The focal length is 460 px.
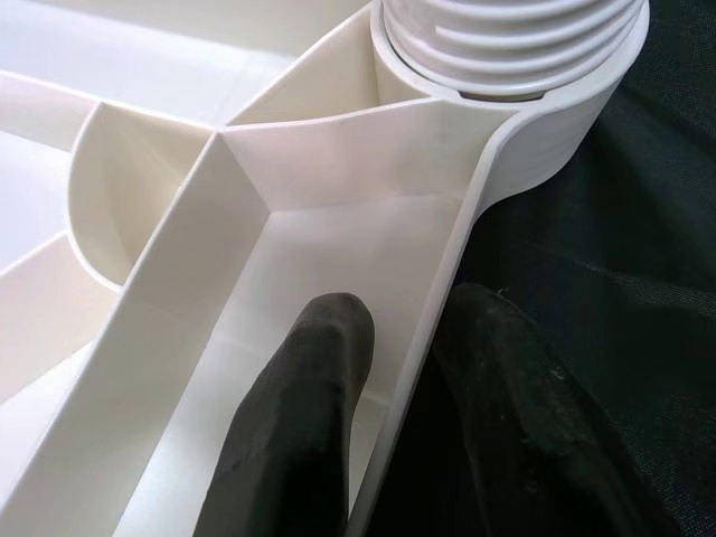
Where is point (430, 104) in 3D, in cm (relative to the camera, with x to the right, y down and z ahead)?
(1.4, -3.2, 8.9)

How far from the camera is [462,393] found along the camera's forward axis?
79 millimetres

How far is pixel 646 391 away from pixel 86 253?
0.411ft

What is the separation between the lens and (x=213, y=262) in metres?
0.116

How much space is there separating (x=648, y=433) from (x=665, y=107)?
0.087 m

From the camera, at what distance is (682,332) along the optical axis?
4.03 inches

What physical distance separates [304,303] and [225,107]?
81 mm

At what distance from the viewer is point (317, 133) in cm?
9.9

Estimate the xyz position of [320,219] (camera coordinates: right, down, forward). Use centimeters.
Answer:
(-1.1, -1.4, 13.0)

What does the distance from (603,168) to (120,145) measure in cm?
12.8

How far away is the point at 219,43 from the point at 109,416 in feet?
0.447

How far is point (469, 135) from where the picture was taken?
0.307 feet

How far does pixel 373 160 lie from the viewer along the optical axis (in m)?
0.108

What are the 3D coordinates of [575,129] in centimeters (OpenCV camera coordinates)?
(4.5, -2.9, 9.5)

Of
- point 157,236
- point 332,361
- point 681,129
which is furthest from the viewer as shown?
point 681,129

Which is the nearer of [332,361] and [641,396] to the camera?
[332,361]

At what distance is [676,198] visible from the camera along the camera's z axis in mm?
113

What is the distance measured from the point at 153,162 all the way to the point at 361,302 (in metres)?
0.071

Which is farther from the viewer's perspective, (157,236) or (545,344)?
(157,236)

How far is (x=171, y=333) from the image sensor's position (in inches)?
4.22

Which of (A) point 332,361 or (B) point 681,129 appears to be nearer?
(A) point 332,361

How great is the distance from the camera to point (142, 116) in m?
0.114

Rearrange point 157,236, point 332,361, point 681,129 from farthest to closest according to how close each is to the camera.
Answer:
1. point 681,129
2. point 157,236
3. point 332,361
